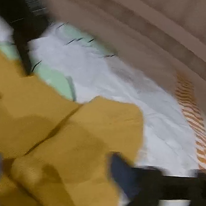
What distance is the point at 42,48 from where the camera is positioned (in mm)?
488

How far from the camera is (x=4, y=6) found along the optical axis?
136 millimetres

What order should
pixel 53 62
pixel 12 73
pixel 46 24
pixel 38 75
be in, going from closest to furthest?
pixel 46 24, pixel 12 73, pixel 38 75, pixel 53 62

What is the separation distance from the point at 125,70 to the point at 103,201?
48.9cm

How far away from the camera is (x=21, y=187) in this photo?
0.171 m

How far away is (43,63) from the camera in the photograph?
15.44 inches

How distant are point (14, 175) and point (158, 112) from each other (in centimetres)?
38.8

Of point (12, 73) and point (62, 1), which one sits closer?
point (12, 73)

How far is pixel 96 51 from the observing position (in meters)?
0.643

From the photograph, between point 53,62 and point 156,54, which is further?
point 156,54

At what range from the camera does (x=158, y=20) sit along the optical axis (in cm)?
95.7

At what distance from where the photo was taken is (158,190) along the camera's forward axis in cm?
7.8

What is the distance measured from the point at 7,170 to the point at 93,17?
846mm

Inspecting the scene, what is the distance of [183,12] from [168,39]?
14.6 cm

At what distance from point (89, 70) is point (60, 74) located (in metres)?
0.129

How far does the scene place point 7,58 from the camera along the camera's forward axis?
13.73 inches

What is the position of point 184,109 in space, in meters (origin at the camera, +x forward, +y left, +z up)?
(0.680, -0.251, -0.019)

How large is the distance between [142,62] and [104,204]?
692 mm

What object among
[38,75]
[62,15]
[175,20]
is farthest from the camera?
[175,20]

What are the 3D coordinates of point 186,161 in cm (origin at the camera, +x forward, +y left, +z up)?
(38.5, -15.0, -10.0)

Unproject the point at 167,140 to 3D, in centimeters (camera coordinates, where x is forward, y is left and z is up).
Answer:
(41.5, -12.1, -6.7)

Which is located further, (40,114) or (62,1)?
(62,1)

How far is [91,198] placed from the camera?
20.3 cm
